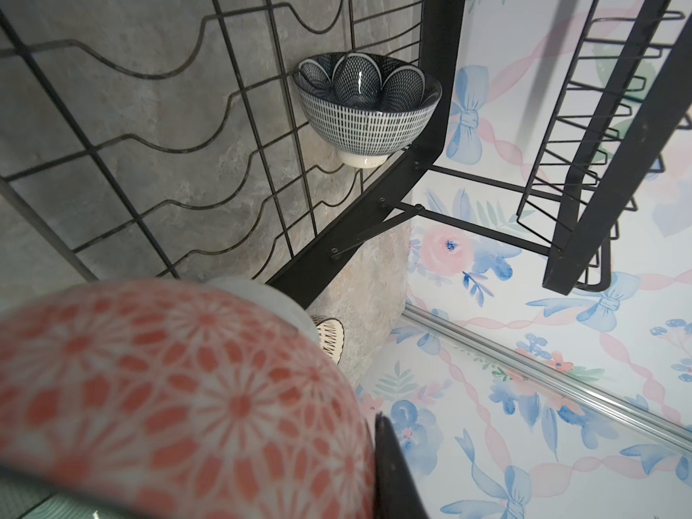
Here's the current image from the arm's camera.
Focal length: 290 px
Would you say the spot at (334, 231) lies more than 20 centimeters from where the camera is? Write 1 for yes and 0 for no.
1
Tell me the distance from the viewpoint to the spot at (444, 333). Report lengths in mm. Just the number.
777
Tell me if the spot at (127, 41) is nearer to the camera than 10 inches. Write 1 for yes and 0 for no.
1
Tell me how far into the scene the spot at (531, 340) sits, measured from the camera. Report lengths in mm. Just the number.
666
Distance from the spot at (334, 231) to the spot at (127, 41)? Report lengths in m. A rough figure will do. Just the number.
0.20
